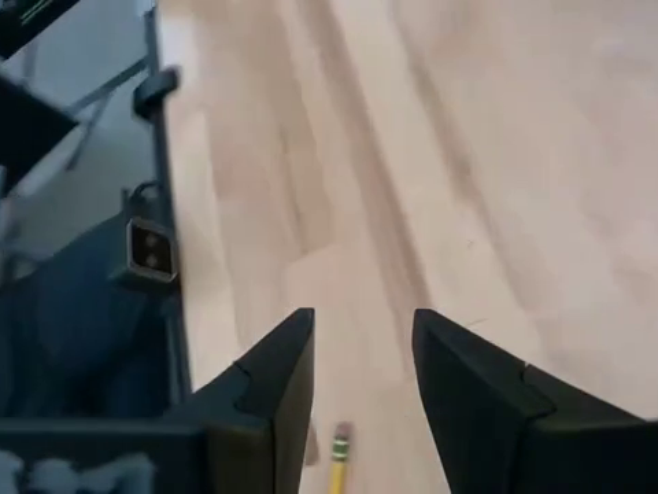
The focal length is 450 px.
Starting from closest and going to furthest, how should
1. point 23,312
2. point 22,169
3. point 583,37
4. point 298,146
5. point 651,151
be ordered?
point 651,151
point 583,37
point 298,146
point 23,312
point 22,169

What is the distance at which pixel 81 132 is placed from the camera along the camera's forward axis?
1.943 meters

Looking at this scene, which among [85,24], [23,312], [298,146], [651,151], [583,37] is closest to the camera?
[651,151]

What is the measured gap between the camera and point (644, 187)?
234 mm

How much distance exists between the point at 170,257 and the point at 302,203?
0.118 m

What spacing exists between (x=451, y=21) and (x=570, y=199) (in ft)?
0.511

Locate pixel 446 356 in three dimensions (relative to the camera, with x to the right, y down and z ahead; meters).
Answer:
(0.022, 0.020, 0.082)

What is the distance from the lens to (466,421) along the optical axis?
2.96 inches

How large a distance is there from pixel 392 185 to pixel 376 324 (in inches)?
3.63

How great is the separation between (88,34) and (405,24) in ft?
7.812

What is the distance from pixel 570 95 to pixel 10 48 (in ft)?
2.317

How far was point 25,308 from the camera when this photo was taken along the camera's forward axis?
0.631 metres

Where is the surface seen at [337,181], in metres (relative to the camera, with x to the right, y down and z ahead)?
(0.006, -0.046, 0.316)

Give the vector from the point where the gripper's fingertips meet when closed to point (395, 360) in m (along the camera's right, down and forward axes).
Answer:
(0.032, 0.048, 0.155)

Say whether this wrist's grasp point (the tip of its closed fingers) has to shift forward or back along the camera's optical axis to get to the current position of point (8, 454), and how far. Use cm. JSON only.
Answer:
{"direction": "back", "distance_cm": 7.5}

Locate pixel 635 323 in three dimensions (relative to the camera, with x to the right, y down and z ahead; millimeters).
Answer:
(151, 38, 220)

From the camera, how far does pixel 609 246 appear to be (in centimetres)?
23.4

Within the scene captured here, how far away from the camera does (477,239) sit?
0.864 feet

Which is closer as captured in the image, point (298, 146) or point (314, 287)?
point (314, 287)

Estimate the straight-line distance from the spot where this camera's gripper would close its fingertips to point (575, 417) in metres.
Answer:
0.057

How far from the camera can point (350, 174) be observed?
0.313 meters

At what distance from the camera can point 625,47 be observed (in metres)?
0.258

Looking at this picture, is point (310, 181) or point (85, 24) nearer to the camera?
point (310, 181)

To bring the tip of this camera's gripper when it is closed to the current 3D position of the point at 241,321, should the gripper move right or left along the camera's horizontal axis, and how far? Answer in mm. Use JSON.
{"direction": "left", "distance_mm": 71}

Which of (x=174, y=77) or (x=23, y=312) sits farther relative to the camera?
(x=23, y=312)

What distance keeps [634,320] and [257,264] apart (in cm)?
23.1

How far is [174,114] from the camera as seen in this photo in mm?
415
